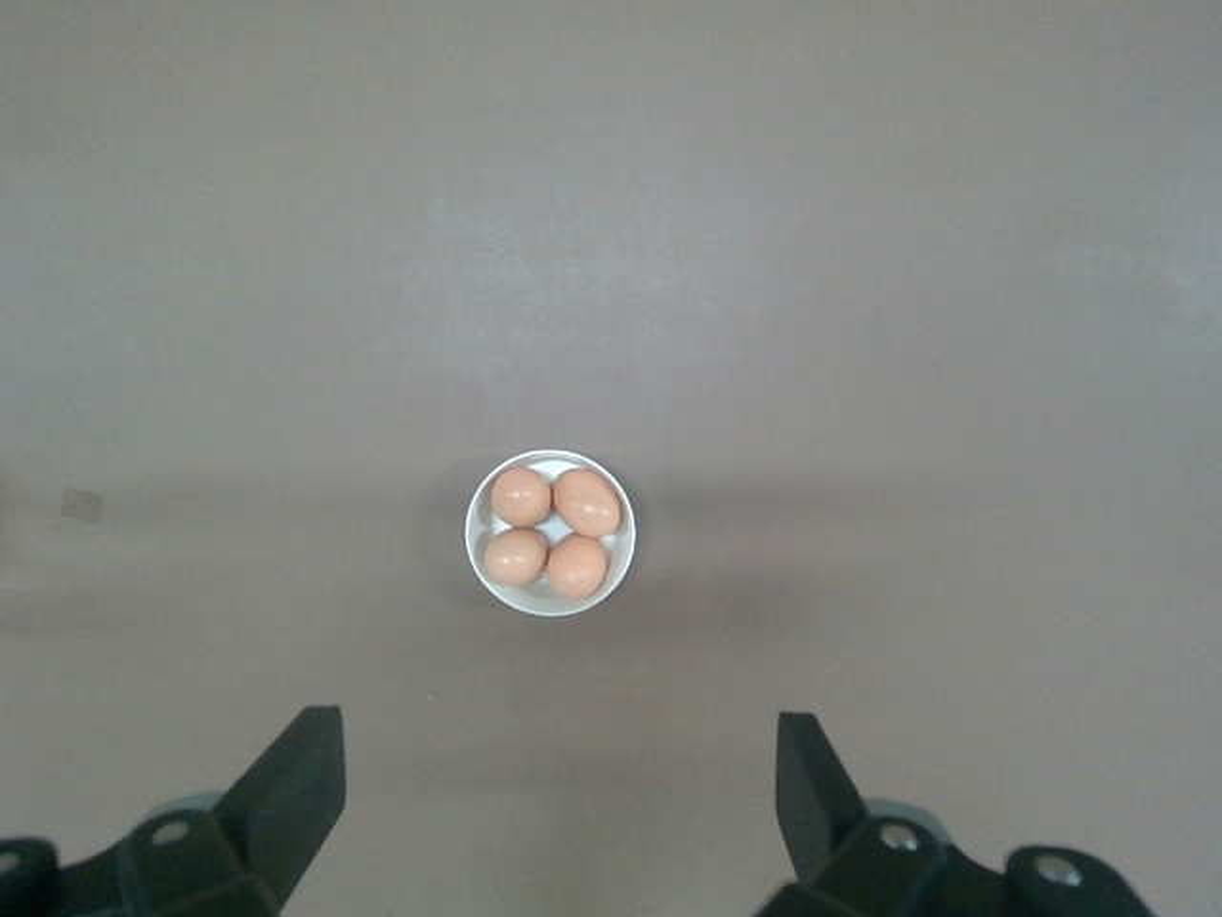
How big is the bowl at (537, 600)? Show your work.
Real size ≈ 12.0 cm
Edge pixels: (466, 533), (634, 533)
Size in the image = 634 - 466 = 168 px
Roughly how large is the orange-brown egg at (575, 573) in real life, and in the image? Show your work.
Real size ≈ 4.3 cm
Edge pixels: (570, 596), (584, 537)
Size in the image = sqrt((584 - 570)^2 + (596 - 537)^2) = 61 px
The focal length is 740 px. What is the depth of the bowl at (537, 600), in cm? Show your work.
Distance from the camera = focal length * real size / size in the image = 740 * 12.0 / 168 = 52.9 cm
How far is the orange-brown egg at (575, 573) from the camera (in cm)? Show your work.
Distance from the camera = focal length * real size / size in the image = 740 * 4.3 / 61 = 52.2 cm
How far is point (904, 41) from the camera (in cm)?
52.5
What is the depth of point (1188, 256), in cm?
54.6
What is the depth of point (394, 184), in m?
0.53
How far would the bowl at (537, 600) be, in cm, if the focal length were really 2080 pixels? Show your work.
Distance from the camera = focal length * real size / size in the image = 2080 * 12.0 / 168 = 148.6 cm
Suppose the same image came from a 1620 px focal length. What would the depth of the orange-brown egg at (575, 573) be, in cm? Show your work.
Distance from the camera = focal length * real size / size in the image = 1620 * 4.3 / 61 = 114.2 cm
